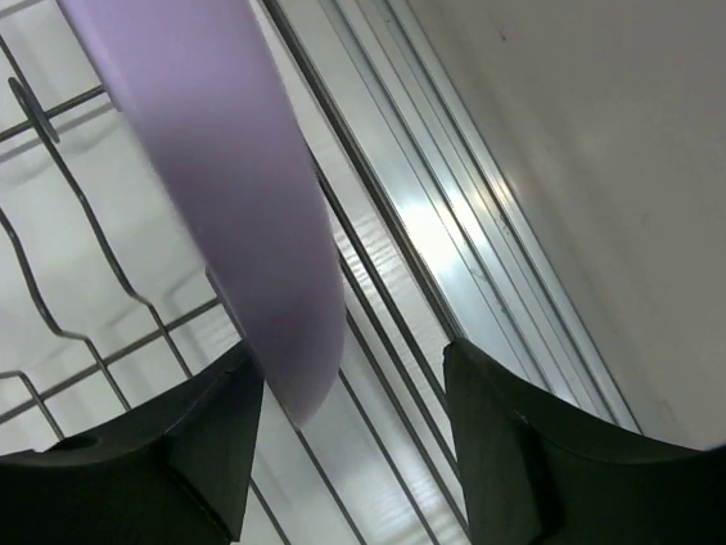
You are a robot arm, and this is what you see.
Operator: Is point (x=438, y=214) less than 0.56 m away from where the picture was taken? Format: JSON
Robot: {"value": true}
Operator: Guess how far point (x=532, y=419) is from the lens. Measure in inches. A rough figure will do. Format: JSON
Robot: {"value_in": 3}
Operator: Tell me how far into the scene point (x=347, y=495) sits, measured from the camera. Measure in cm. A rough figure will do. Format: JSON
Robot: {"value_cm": 25}
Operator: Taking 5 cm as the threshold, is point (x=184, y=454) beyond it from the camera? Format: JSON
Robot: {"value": true}
